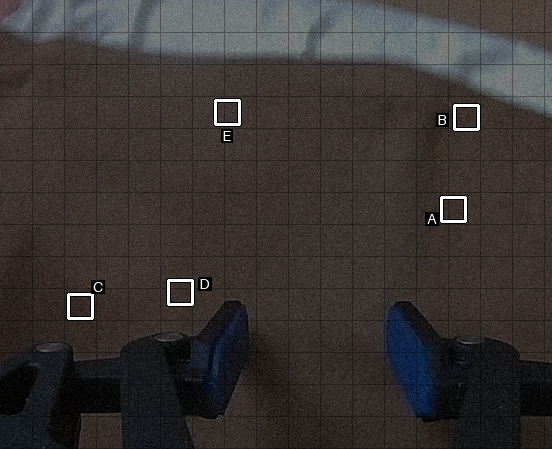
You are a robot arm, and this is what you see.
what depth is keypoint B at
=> 7.9 in.
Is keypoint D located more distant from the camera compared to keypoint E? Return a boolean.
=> False
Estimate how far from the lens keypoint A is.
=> 7.1 in.
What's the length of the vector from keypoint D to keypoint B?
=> 4.9 in.
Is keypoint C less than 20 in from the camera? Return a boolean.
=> True
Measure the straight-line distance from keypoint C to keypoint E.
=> 3.9 in.
